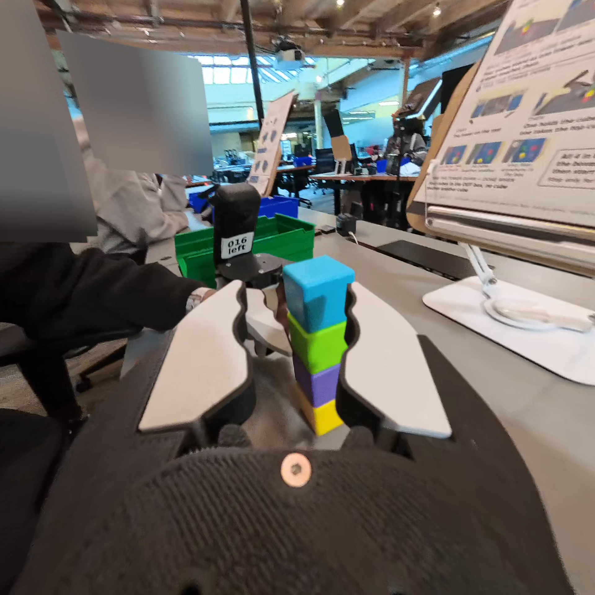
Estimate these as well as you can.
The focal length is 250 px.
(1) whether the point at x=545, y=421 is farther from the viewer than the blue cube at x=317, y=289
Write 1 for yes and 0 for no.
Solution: 1
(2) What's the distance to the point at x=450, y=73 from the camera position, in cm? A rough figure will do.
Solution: Its depth is about 154 cm.
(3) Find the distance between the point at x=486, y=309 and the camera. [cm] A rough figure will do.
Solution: Looks like 38 cm.
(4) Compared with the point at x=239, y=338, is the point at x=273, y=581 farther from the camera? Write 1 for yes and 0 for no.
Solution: 0
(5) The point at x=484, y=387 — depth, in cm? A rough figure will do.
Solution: That's 27 cm.
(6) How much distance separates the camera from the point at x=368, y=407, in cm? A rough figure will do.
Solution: The depth is 7 cm.
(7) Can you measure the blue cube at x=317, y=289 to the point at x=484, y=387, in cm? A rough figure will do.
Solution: My estimate is 24 cm.
